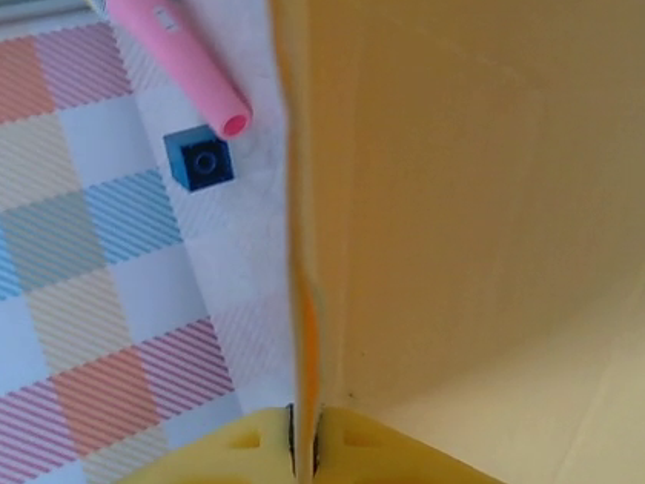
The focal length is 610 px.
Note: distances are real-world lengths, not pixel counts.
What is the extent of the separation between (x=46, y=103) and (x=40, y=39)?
0.071 m

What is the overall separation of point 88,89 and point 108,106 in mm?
27

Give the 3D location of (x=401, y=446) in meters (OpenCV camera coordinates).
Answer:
(0.010, 0.026, 0.077)

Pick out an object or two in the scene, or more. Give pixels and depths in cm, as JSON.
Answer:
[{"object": "small blue block", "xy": [205, 157], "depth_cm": 38.4}, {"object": "pink toy microphone", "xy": [171, 37], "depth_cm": 34.5}]

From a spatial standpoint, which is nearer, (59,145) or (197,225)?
(197,225)

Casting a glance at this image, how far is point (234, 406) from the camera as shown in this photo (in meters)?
0.667

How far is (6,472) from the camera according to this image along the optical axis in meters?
0.574

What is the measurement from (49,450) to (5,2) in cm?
45.4

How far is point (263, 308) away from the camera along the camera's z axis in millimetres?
431

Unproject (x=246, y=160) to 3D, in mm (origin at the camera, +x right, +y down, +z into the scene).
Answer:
(-47, -50, 365)

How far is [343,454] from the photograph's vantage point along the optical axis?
7.5cm

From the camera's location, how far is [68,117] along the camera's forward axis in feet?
2.054

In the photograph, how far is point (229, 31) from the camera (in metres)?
0.322

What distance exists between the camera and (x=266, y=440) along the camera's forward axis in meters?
0.080

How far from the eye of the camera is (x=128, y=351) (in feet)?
2.063

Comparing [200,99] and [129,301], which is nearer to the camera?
[200,99]

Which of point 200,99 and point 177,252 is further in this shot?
point 177,252

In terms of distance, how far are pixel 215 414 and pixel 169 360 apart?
7.8 centimetres
